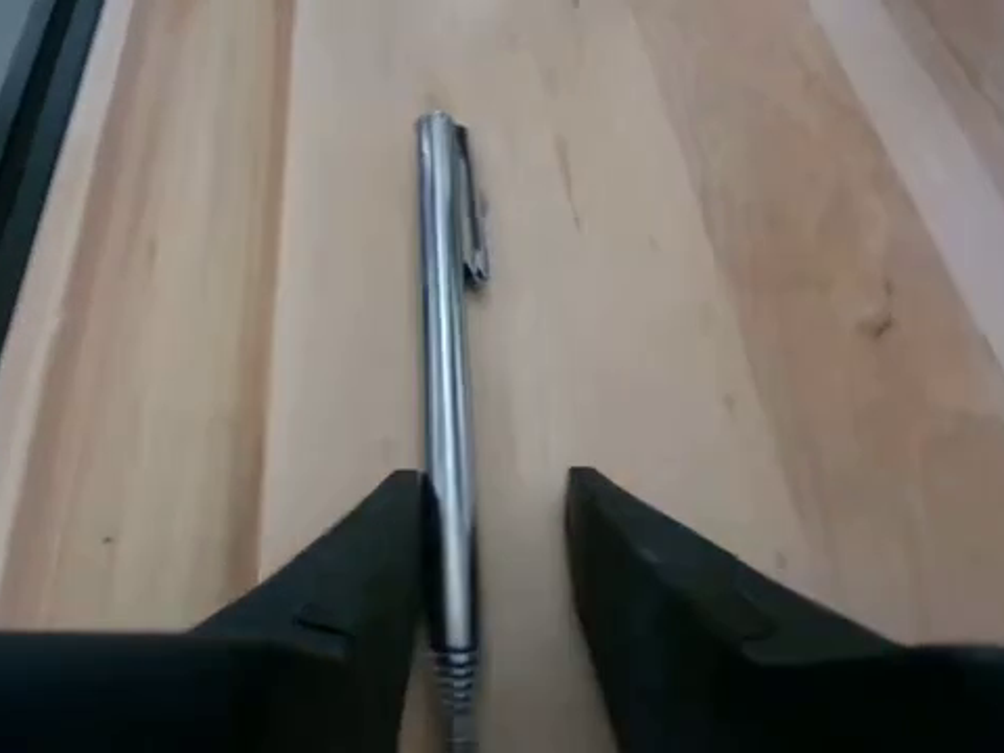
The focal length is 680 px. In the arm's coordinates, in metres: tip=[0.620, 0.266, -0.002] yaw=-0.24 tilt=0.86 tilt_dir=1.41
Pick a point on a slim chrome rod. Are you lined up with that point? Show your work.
Slim chrome rod: at (444, 337)
Going straight down, the gripper lands at: (496, 494)
Offset right in the picture ≈ -0.006 m
Offset up in the picture ≈ 0.018 m
Picture right, in the arm's axes = (cos(yaw), sin(yaw)) = (cos(-0.24), sin(-0.24)) = (0.971, -0.238)
Picture up, in the arm's axes = (-sin(yaw), cos(yaw)) = (0.238, 0.971)
Move = offset right × picture right + offset up × picture up = -0.006 × (0.971, -0.238) + 0.018 × (0.238, 0.971) = (-0.002, 0.019) m
Target = tip + move = (0.620, 0.266) + (-0.002, 0.019) = (0.618, 0.285) m
Length of the move = √((-0.002)² + 0.019²) = 0.019 m
Lined up (within 0.02 m)? 0.019 < 0.02, so yes
